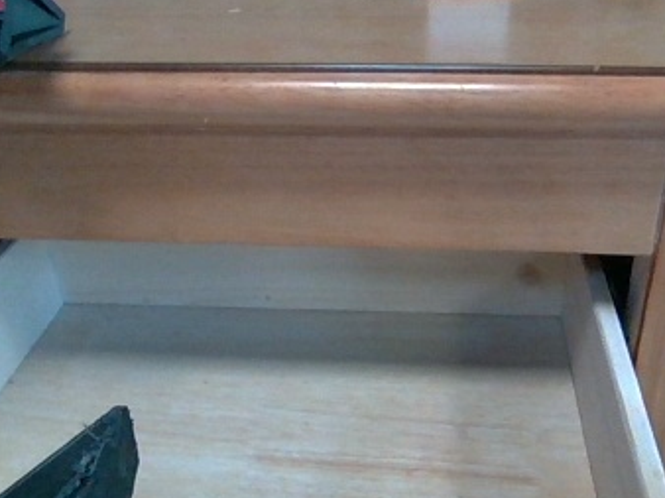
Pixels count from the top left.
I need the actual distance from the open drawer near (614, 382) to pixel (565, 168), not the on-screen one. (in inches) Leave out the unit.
3.9
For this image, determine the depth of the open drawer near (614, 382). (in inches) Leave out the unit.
13.6
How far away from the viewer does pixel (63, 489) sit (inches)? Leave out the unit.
3.3
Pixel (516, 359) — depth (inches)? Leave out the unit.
18.4
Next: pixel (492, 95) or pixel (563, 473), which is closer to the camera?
pixel (492, 95)
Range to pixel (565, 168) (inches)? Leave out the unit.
13.5
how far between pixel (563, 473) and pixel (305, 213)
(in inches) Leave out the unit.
7.3
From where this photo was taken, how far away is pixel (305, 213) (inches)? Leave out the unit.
14.7
